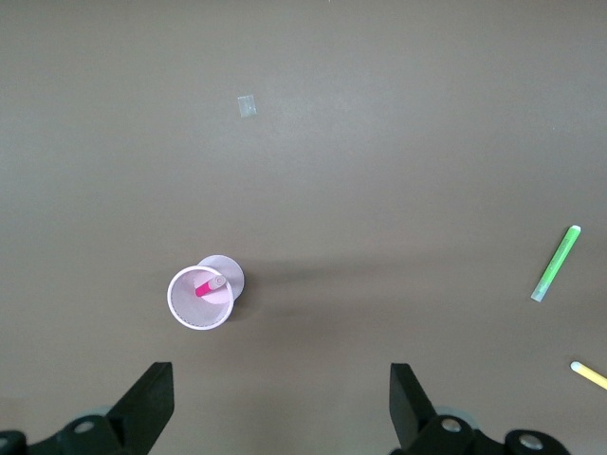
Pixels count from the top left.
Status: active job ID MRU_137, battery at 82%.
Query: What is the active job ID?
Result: The active job ID is MRU_137.
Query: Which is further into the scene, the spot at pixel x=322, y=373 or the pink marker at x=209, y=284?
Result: spot at pixel x=322, y=373
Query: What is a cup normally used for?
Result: A cup is normally used for holding drinks.
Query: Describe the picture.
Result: A white cup with a pink marker-like stick in it sits on a plain grey-brown surface, with a green stick and a yellow stick to the right and two black gripper fingers at the bottom edge.
